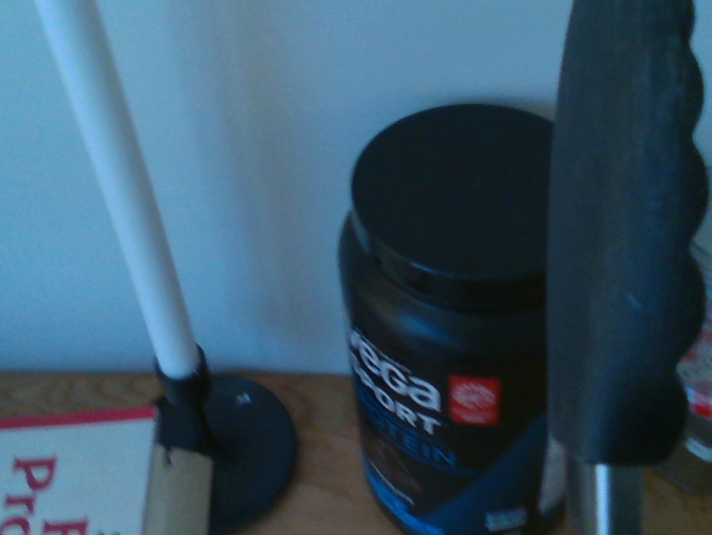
does pixel (153, 379) sit closer to the lens than pixel (137, 114) does
1: No
2: Yes
1
Estimate how far from the lens pixel (9, 281) is.
1: 435.2cm
2: 111.9cm
3: 220.7cm
4: 56.8cm
4
Pixel (9, 281) from pixel (313, 133), distance?
1: 40.7cm
2: 14.2cm
3: 24.1cm
4: 8.4cm
3
